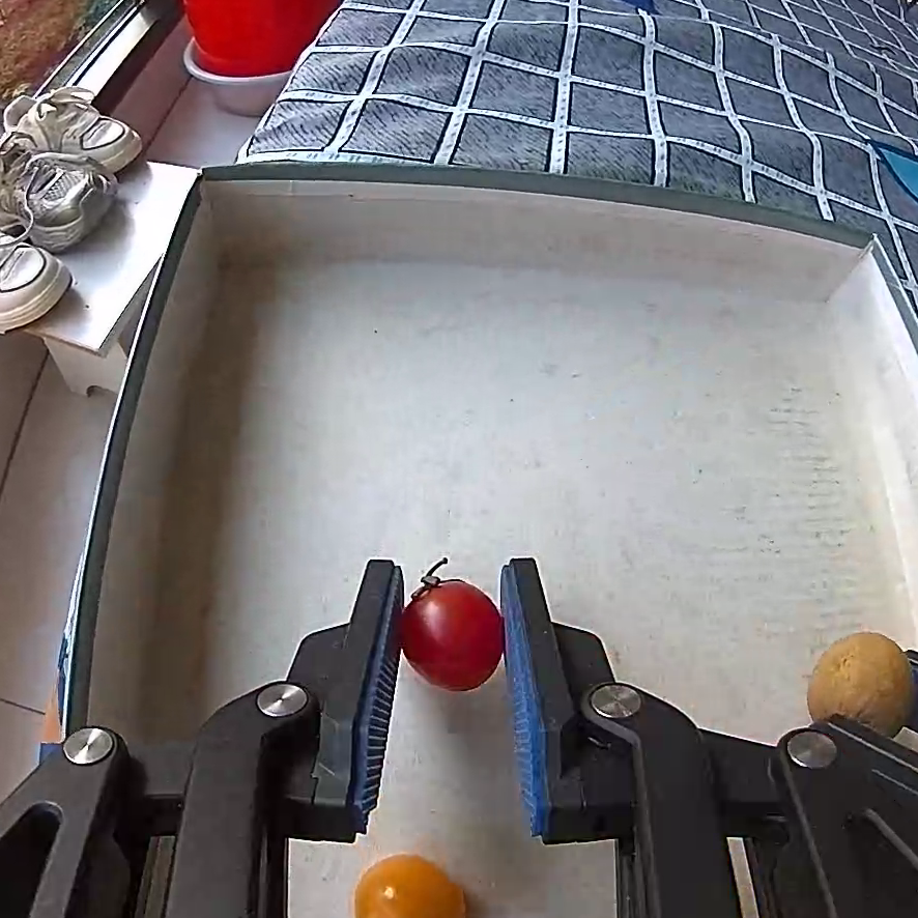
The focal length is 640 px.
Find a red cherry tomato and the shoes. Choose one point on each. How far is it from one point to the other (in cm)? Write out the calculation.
Red cherry tomato: pixel (450, 635), depth ≈ 11.0 cm
Shoes: pixel (32, 214), depth ≈ 57.9 cm
Offset in the image plane ≈ 54.1 cm
Depth offset = 57.9 - 11.0 = 46.9 cm
Distance = √(offset in the image plane² + depth offset²) = √(54.1² + 46.9²) = 71.6 cm
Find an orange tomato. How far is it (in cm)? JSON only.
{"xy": [410, 905], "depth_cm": 9.0}
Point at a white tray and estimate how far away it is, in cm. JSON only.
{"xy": [551, 223], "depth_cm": 17.6}
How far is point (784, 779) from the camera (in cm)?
6.1
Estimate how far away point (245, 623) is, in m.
0.130
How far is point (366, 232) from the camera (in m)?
0.176
